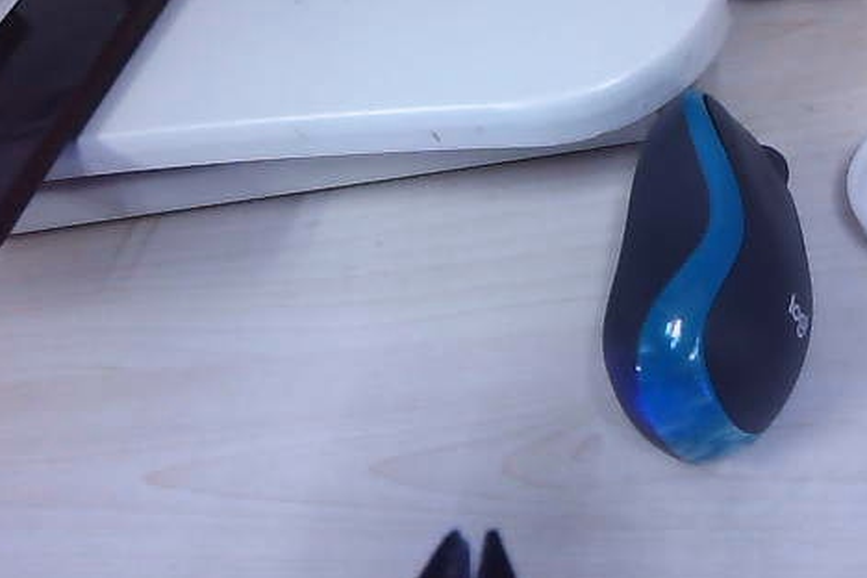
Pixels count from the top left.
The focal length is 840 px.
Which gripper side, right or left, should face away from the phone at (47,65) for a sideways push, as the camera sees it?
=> Right.
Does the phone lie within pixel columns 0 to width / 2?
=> Yes.
